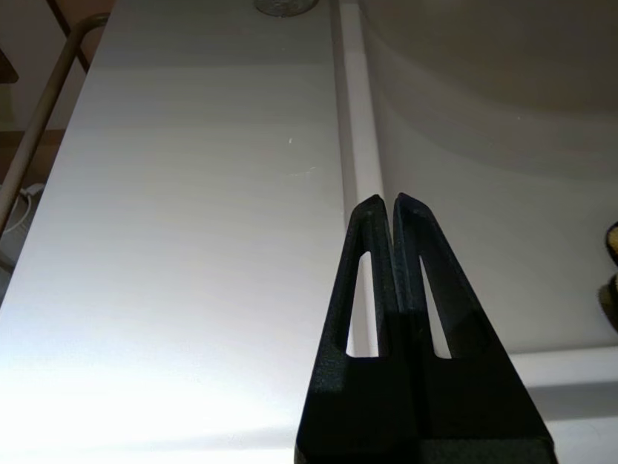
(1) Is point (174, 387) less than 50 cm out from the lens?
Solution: Yes
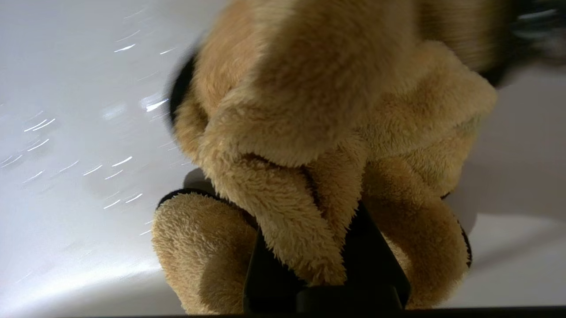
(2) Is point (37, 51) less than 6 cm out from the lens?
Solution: No
